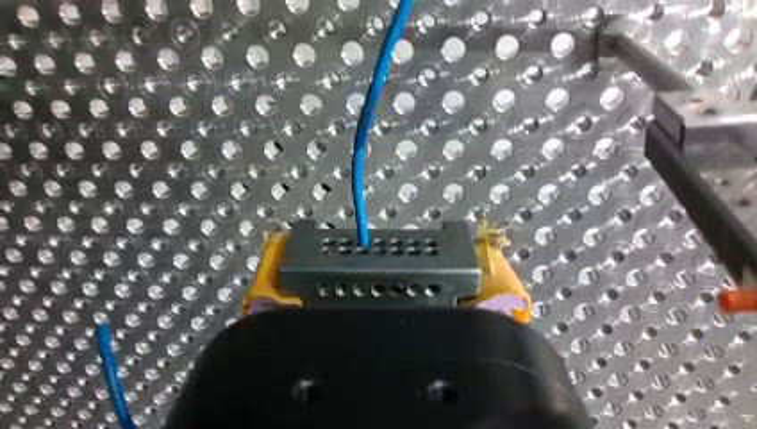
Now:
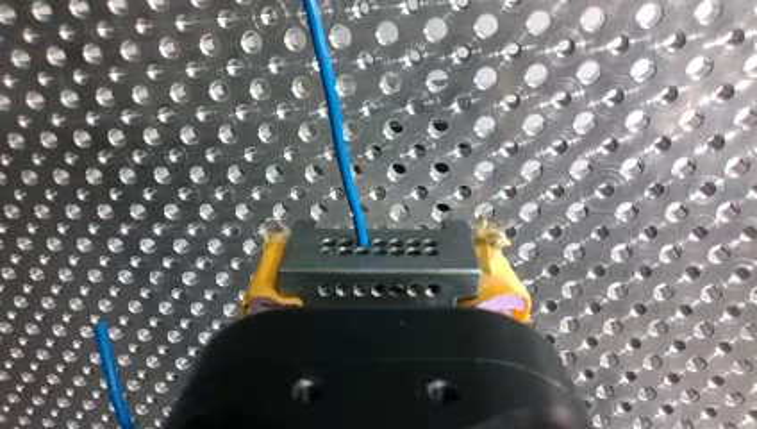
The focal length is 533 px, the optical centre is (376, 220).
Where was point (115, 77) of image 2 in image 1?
out of view
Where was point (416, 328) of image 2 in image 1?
on the gripper
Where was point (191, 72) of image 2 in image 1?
out of view
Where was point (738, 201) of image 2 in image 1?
hidden
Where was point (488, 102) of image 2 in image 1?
[180, 244]
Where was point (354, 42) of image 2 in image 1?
[65, 193]
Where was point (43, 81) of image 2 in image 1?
out of view
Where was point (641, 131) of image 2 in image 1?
hidden
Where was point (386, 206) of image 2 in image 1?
[121, 315]
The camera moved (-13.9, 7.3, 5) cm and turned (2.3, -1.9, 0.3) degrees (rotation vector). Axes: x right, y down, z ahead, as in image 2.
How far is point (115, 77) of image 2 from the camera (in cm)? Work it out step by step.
Same point in image 1: out of view, so can't triangulate
Estimated depth ≈ 25.6 cm
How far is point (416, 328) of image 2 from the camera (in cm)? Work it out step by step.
Same point in image 1: it moves with the camera, so can't triangulate
Estimated depth ≈ 8.2 cm
